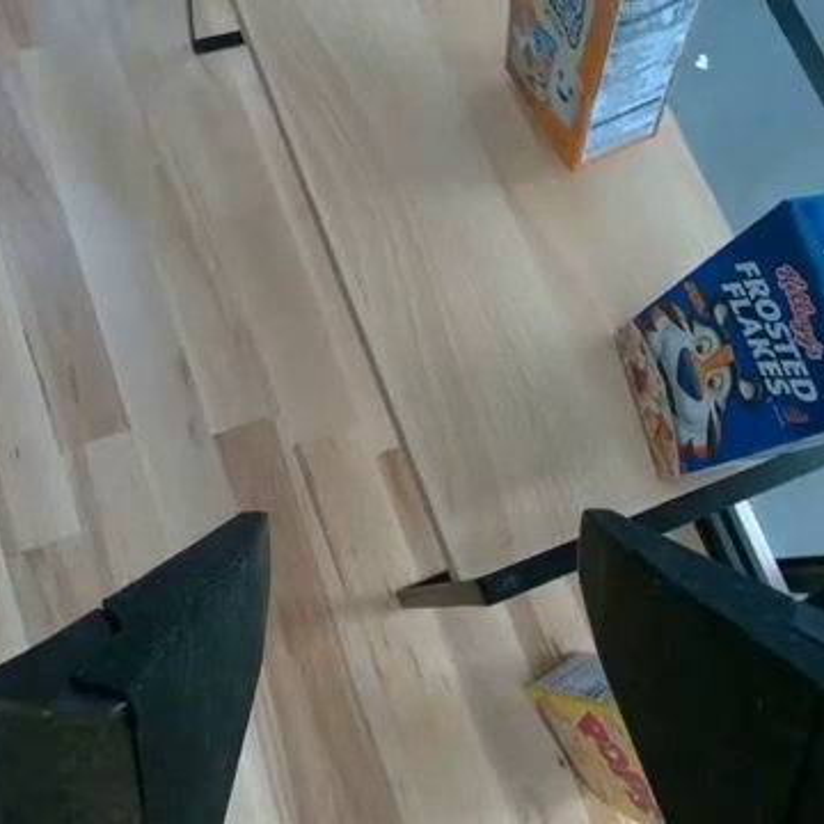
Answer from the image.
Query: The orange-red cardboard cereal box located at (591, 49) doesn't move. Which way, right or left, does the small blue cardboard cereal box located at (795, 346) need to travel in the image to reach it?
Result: Left
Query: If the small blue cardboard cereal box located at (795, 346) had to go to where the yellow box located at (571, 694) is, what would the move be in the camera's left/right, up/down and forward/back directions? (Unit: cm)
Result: 3.2 centimeters to the left; 16.8 centimeters down; 14.6 centimeters forward
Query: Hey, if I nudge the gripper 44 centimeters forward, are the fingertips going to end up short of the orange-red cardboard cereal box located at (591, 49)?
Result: No
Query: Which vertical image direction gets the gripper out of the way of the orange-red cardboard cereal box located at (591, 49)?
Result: Down
